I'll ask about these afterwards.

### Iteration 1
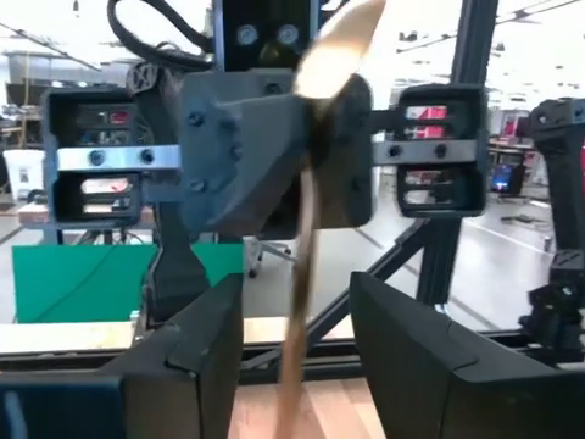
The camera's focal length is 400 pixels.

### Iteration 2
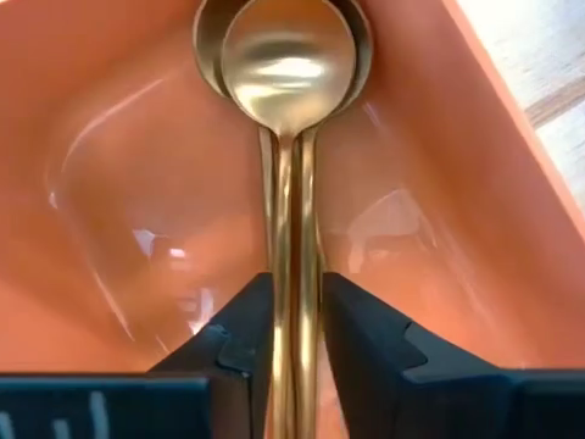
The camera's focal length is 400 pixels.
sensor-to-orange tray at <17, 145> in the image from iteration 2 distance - 11.3 centimeters.
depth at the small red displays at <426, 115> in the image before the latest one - 17.9 centimeters.
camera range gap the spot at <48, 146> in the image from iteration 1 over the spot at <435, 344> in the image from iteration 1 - 8.0 centimeters.
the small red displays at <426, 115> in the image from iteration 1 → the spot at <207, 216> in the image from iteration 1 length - 10.7 centimeters.
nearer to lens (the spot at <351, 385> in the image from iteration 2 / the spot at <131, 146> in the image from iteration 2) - The spot at <351, 385> in the image from iteration 2.
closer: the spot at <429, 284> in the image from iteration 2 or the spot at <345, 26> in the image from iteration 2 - The spot at <345, 26> in the image from iteration 2.
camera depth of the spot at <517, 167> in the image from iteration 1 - 545.0 centimeters.
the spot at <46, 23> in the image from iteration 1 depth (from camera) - 427.7 centimeters.
